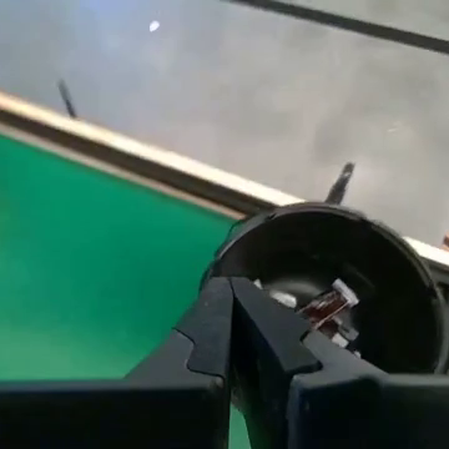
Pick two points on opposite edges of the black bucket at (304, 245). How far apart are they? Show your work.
Real size ≈ 16.8 cm
Opposite edges: (238, 223), (445, 328)
Apparent size = √((445 - 238)² + (328 - 223)²) = 232 px
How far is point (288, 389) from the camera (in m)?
0.060
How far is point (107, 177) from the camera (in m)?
0.507
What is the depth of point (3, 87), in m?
1.721
